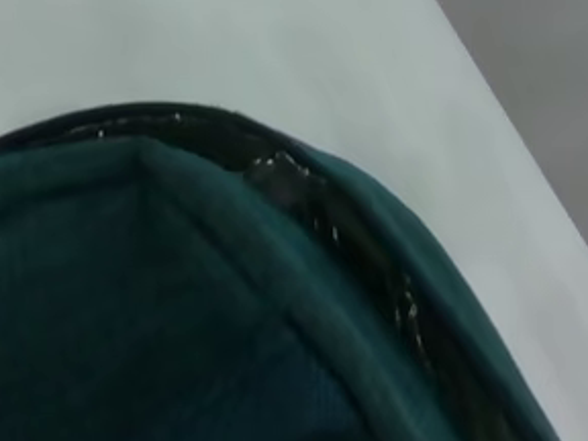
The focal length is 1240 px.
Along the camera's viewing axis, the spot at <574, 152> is 169.4 cm out.
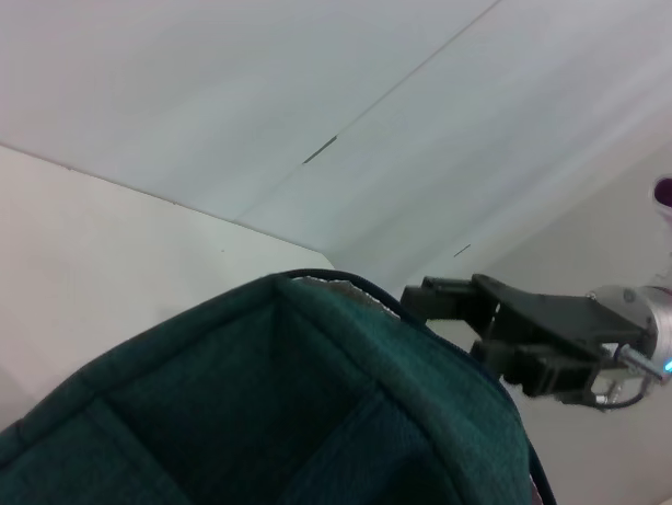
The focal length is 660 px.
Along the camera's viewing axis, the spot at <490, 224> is 133.1 cm out.
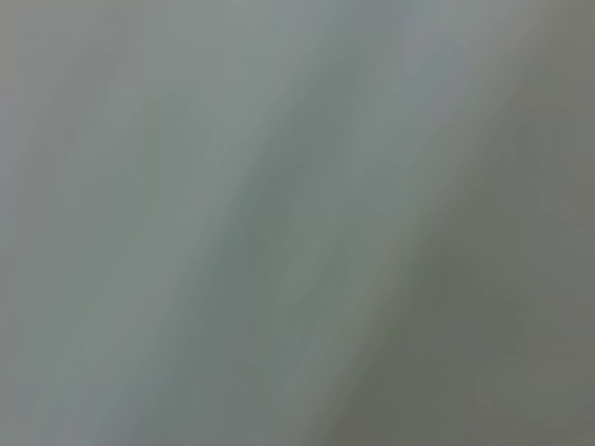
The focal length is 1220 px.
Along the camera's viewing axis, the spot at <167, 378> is 90.7 cm out.
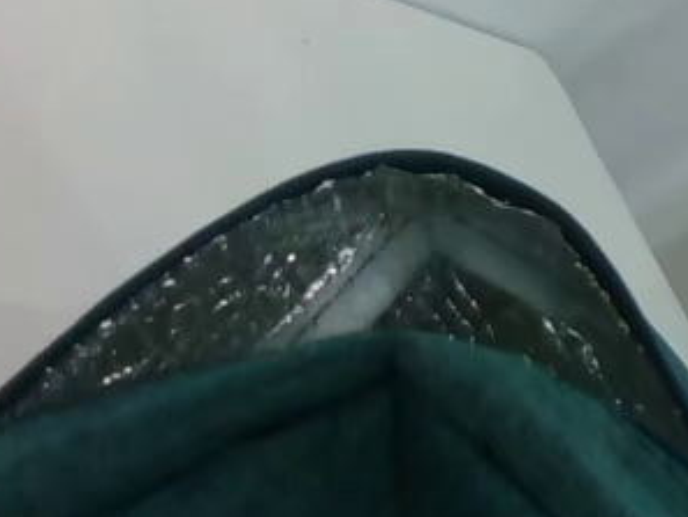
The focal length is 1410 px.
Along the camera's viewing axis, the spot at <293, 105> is 59.7 cm out.
